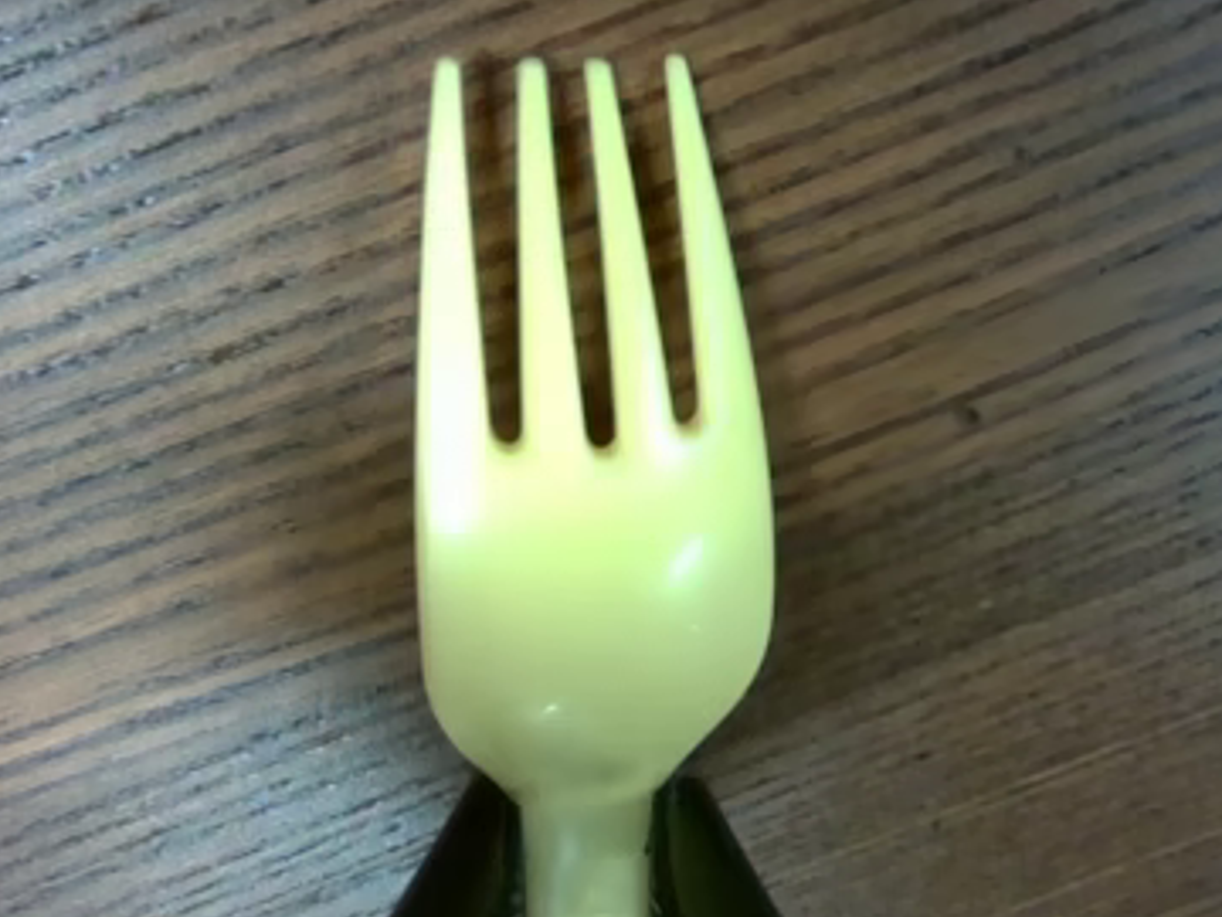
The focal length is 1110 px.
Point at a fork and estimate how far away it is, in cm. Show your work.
Pixel: (599, 545)
Edges: (420, 557), (773, 551)
Span in the image = √((773 − 420)² + (557 − 551)²) = 353 px
Real span ≈ 2.7 cm
Distance from the camera = focal length × real span / span in the image = 1110 × 2.7 / 353 = 8.5 cm
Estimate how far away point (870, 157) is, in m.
0.078
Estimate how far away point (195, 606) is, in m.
0.087
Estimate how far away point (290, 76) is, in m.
0.072
